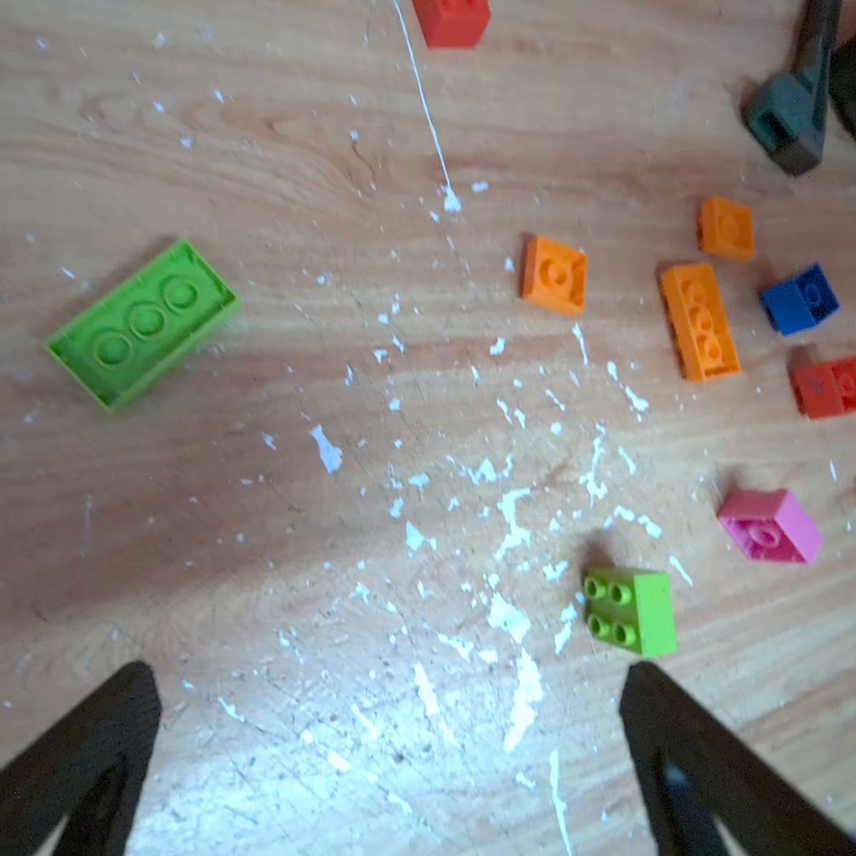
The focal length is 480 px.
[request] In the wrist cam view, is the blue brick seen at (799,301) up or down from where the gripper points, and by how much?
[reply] Just 1.2 cm up.
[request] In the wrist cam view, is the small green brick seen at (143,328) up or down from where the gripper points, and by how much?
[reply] Just 3.2 cm up.
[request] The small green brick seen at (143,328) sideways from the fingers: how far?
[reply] 9.4 cm to the left, more or less.
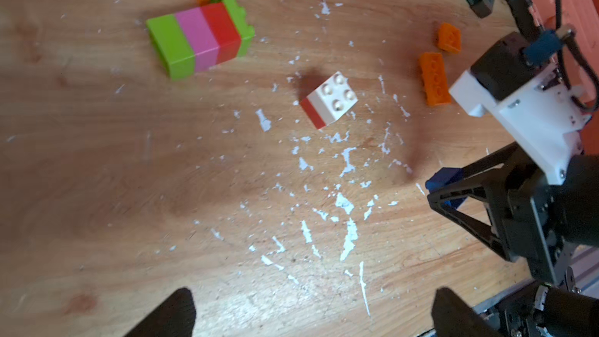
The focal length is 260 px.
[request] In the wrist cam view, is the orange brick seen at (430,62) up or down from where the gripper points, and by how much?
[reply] Just 3.6 cm up.
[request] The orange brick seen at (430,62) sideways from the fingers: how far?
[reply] 15.0 cm to the right, more or less.
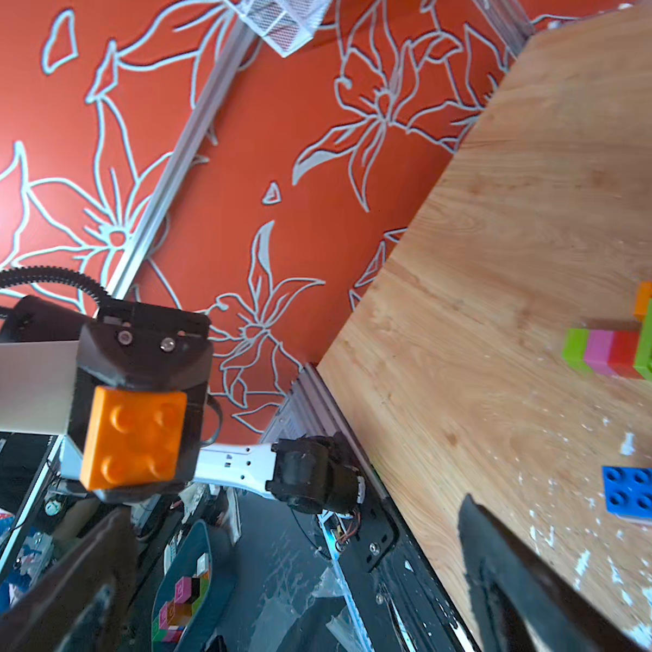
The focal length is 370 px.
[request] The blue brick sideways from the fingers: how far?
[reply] 24.4 cm to the right, more or less.
